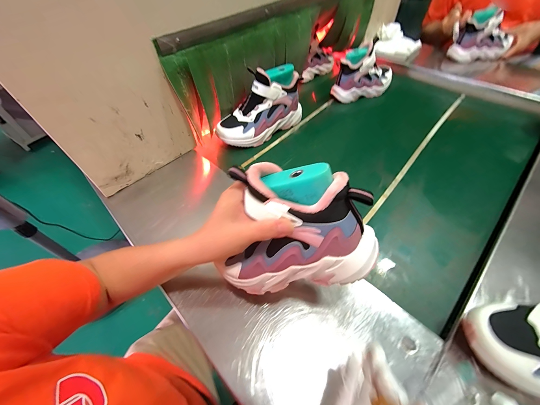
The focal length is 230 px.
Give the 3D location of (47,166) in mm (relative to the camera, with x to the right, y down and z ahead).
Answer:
(-1758, -287, 1843)

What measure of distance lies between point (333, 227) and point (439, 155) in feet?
1.747

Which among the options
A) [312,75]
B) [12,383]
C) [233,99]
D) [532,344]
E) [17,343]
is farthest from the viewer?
[312,75]

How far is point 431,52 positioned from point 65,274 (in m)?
1.364

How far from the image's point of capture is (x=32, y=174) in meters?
1.800

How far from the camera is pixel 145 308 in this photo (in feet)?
3.769

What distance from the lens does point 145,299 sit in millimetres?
1153

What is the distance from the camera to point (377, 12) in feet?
2.866

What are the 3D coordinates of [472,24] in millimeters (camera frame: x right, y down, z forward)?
(648, -571, 747)

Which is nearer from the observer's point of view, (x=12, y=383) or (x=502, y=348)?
(x=12, y=383)

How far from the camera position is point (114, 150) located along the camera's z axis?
0.470m

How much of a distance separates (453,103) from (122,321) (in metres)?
1.580

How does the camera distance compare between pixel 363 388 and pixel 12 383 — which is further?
pixel 363 388

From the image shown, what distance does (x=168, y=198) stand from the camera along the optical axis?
1.736 ft

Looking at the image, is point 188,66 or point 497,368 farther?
point 188,66

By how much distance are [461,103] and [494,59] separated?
25.5cm

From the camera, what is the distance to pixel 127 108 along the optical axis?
0.445m

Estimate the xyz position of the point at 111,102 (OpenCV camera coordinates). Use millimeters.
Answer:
(-286, -180, 420)

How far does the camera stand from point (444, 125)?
26.37 inches

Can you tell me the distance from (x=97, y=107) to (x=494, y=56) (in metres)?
1.211

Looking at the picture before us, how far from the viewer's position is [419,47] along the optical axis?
2.907ft

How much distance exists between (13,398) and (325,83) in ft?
3.345

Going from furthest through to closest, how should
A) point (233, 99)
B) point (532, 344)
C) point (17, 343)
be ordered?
point (233, 99) > point (532, 344) > point (17, 343)
